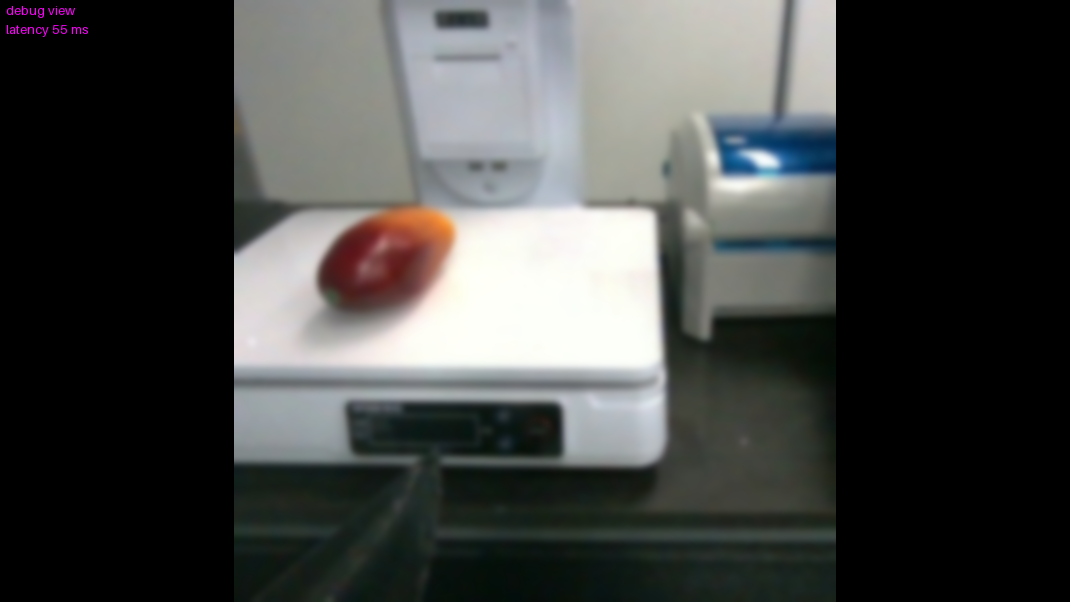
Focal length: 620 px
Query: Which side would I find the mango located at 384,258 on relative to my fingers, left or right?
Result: The answer is left.
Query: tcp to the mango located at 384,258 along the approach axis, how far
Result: I'd say 28.2 centimeters.
